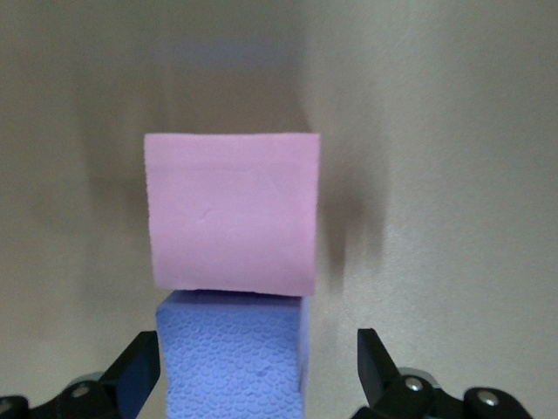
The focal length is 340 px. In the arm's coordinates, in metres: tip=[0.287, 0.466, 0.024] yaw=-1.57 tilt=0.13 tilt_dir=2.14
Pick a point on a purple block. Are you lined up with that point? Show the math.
Purple block: pixel (235, 346)
Spot straight below the gripper: (258, 333)
Gap right in the picture ≈ -0.003 m
Gap up in the picture ≈ 0.015 m, after correcting for the viewing angle (in raw pixels, the point is below the landing spot)
Picture right, in the arm's axes = (cos(yaw), sin(yaw)) = (cos(-1.57), sin(-1.57)) = (0.001, -1.000)
Picture up, in the arm's axes = (-sin(yaw), cos(yaw)) = (1.000, 0.001)
Move = gap right × picture right + gap up × picture up = -0.003 × (0.001, -1.000) + 0.015 × (1.000, 0.001) = (0.015, 0.003) m
New position = tip + move = (0.287, 0.466) + (0.015, 0.003) = (0.302, 0.469) m
Length of the move = √(0.015² + 0.003²) = 0.015 m
Lined up (within 0.02 m)? 0.015 < 0.02, so yes
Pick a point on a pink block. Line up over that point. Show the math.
Pink block: pixel (233, 198)
Spot straight below the gripper: (258, 333)
Gap right in the picture ≈ -0.002 m
Gap up in the picture ≈ 0.071 m
Picture right, in the arm's axes = (cos(yaw), sin(yaw)) = (cos(-1.57), sin(-1.57)) = (0.001, -1.000)
Picture up, in the arm's axes = (-sin(yaw), cos(yaw)) = (1.000, 0.001)
Move = gap right × picture right + gap up × picture up = -0.002 × (0.001, -1.000) + 0.071 × (1.000, 0.001) = (0.071, 0.002) m
New position = tip + move = (0.287, 0.466) + (0.071, 0.002) = (0.358, 0.468) m
Length of the move = √(0.071² + 0.002²) = 0.071 m
Lined up before moving (within 0.02 m)? 0.071 ≥ 0.02, so no
